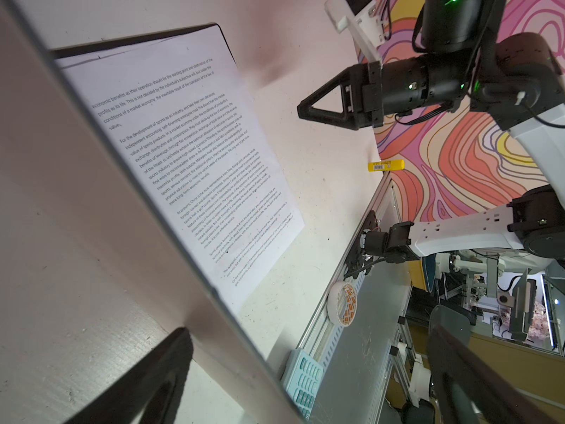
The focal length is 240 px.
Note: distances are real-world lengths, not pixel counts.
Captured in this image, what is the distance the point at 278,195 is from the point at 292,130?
11.6cm

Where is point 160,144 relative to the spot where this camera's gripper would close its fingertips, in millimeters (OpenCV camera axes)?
(-139, -118, 176)

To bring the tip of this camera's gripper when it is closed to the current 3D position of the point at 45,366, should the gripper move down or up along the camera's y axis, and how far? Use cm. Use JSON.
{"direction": "down", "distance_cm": 6.6}

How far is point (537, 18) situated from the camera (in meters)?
0.42

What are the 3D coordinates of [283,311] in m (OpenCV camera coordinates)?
(0.003, 0.162, 0.417)

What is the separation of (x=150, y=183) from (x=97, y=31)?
0.13 m

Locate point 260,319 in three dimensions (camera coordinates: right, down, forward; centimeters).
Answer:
(-3.3, 15.8, 38.0)

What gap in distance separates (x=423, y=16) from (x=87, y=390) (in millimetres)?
481

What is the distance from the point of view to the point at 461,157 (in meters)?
0.65

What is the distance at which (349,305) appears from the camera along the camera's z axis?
0.55m

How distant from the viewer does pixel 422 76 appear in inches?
10.48

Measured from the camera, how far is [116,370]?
0.803 ft

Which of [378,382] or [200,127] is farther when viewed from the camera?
[378,382]

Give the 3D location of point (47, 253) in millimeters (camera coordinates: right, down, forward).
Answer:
(-186, 31, 210)

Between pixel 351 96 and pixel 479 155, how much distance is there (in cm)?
58.1

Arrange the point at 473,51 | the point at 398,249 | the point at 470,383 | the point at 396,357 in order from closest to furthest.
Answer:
1. the point at 470,383
2. the point at 473,51
3. the point at 398,249
4. the point at 396,357

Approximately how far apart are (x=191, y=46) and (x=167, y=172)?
0.477 ft

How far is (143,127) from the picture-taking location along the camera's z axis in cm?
25.8

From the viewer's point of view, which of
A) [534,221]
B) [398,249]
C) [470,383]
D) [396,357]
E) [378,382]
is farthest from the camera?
[396,357]

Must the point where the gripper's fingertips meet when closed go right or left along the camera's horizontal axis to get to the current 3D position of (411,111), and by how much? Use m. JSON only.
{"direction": "right", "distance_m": 0.163}

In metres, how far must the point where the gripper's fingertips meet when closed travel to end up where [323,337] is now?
0.47

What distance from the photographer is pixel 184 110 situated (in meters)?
0.29

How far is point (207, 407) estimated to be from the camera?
0.32 m

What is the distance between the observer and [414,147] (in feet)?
2.33

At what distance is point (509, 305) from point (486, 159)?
19.38 inches

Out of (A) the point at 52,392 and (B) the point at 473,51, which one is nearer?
(A) the point at 52,392

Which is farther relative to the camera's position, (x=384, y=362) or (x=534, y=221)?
(x=384, y=362)
